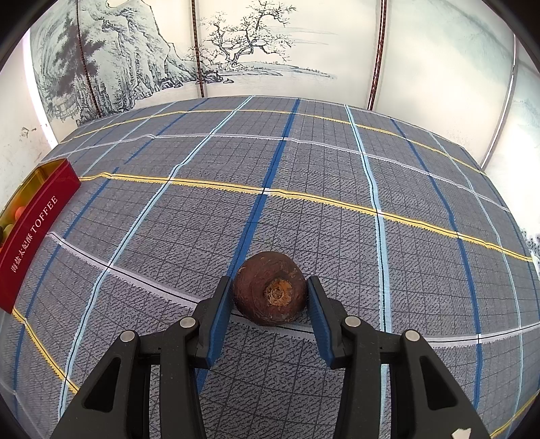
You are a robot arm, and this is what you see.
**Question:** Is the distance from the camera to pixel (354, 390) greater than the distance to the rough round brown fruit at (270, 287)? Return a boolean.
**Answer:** false

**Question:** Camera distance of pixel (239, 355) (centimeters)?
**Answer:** 9.6cm

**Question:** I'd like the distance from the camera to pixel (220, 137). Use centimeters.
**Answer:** 26.4cm

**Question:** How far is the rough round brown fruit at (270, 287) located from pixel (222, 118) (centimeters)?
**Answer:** 30.9cm

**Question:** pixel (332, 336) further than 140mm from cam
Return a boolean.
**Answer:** false

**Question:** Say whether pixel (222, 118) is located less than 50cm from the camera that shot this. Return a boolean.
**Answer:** true

